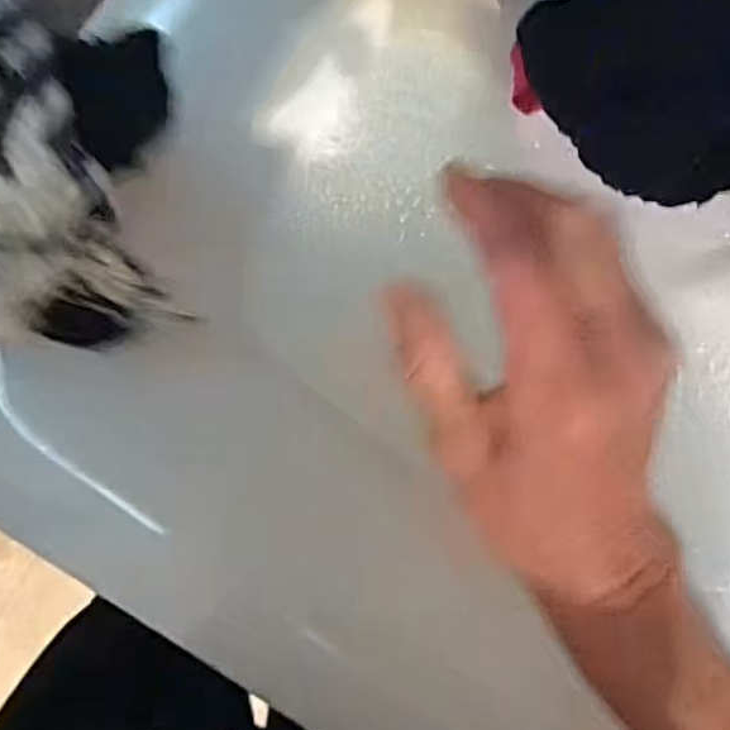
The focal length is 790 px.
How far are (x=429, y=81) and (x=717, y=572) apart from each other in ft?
0.974

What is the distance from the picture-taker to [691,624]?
249 millimetres

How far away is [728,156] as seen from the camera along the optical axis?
286 mm

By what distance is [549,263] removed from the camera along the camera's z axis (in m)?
0.207

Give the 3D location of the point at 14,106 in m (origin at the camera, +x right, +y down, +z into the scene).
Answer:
(-0.079, -0.060, 0.178)

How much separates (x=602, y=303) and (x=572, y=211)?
0.088 ft

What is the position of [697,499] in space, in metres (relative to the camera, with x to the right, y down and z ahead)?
(0.176, 0.067, 0.420)

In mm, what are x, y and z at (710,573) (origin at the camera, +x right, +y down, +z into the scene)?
(183, 105, 427)

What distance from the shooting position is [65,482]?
0.353 metres

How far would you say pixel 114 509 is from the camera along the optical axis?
358 millimetres

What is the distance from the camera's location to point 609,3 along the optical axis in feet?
0.938

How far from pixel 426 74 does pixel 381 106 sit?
2.9 cm

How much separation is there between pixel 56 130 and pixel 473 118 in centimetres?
26.1

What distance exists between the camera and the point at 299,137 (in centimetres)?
38.1

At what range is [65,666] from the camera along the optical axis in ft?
1.866

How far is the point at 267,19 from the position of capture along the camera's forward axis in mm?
331

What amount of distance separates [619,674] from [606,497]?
5.9 centimetres
